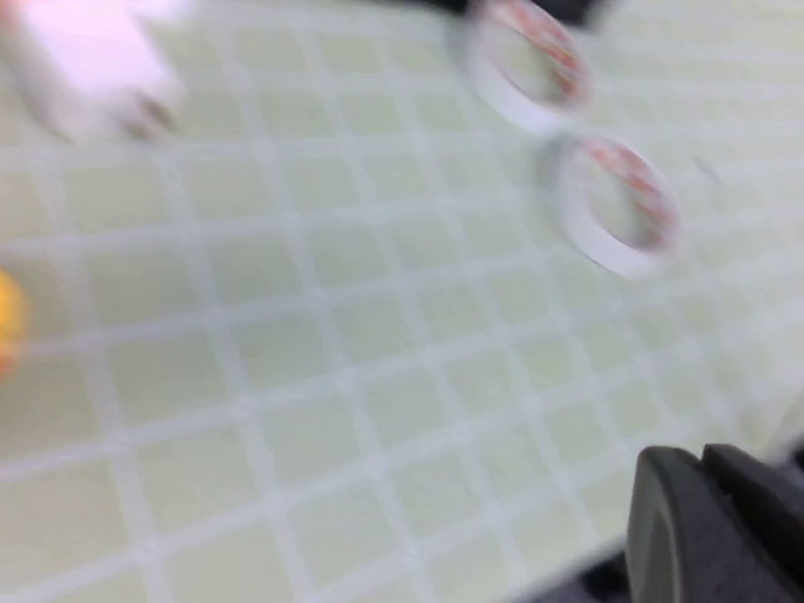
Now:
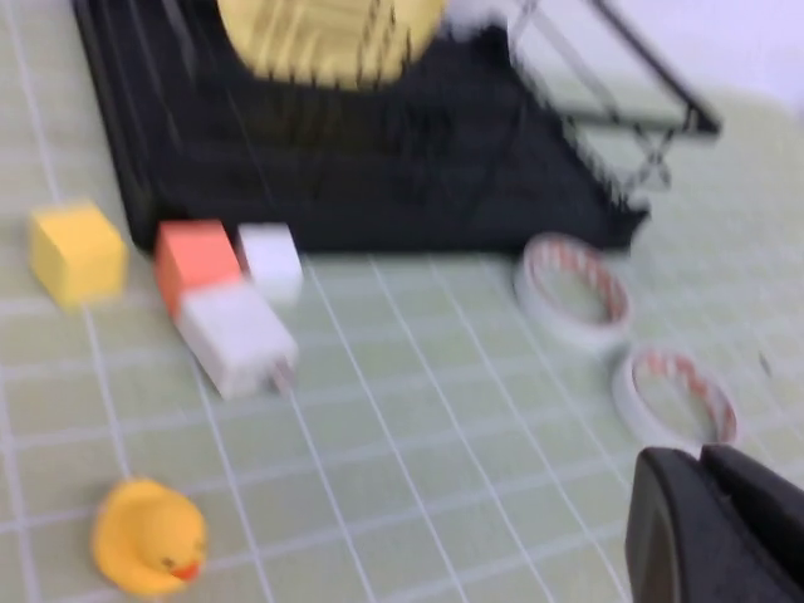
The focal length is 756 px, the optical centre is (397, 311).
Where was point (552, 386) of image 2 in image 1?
[483, 169]
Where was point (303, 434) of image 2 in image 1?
[179, 194]
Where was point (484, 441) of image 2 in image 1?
[398, 225]
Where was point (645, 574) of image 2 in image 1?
on the gripper
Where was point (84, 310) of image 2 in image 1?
out of view
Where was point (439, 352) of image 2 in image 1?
[357, 115]
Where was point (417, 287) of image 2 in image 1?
[339, 30]
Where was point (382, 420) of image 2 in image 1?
[280, 188]
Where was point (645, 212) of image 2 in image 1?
out of view
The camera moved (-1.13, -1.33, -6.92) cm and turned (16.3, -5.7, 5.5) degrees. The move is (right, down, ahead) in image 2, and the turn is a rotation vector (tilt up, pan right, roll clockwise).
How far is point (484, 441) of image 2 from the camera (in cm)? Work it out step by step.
In image 1: (398, 225)
Lens distortion: small
Corrected for the turn = (398, 225) rotated by (-16.3, 5.7, -5.5) degrees = (476, 438)
Shift in x = 476 - 484 = -8 px, too small to triangulate
Depth by eye ~ 47.1 cm
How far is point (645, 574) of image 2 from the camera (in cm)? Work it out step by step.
In image 1: it moves with the camera, so can't triangulate
Depth by eye ~ 10.6 cm
